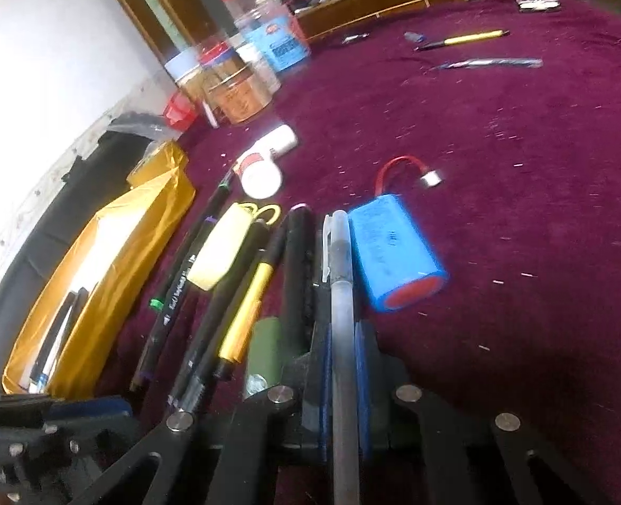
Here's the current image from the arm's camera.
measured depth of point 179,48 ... 150.7 centimetres
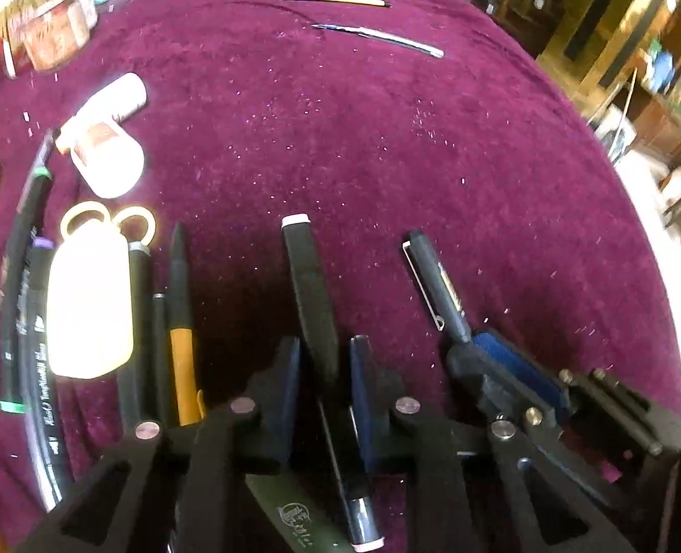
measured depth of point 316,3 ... 27.4 centimetres
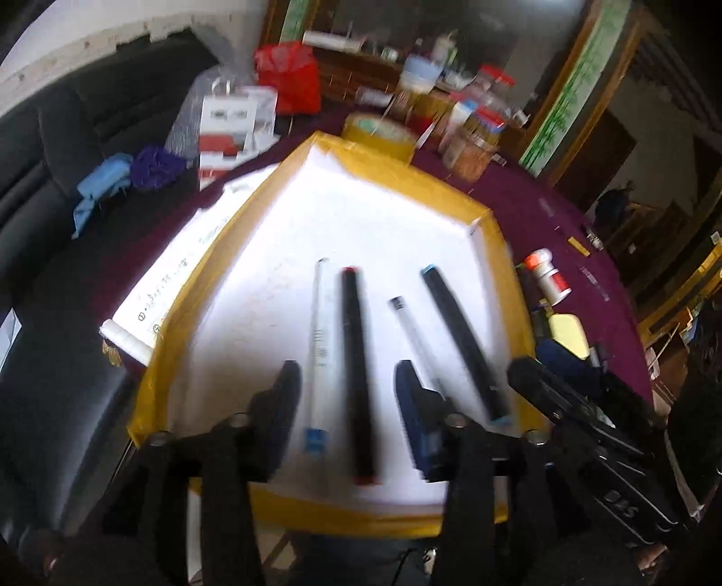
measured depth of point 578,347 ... 23.9 centimetres
